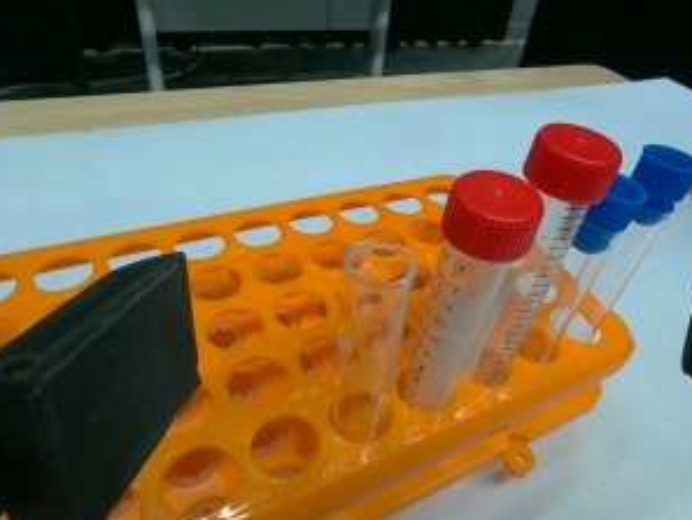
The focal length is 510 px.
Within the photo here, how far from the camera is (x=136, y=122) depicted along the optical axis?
39.3cm

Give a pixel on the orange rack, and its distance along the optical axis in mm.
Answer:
(283,360), 158 mm

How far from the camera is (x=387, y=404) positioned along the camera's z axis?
13.7 cm

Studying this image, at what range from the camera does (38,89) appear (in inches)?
65.39

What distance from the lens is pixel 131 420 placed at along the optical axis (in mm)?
73

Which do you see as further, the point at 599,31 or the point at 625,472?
the point at 599,31

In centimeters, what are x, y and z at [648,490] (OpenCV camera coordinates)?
(11.6, 8.9, 18.3)

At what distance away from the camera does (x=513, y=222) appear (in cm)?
10.1

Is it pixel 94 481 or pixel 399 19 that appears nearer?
pixel 94 481

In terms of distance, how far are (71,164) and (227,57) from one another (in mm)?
1904

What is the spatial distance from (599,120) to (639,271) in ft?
0.72

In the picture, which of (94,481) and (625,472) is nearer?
(94,481)

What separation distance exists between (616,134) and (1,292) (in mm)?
452

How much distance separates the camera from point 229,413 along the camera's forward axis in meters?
0.14

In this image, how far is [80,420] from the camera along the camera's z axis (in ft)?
0.21

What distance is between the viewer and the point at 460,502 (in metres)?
0.18

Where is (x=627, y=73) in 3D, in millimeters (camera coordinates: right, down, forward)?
(681, -450, 1154)

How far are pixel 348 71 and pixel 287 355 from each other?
204.8 cm
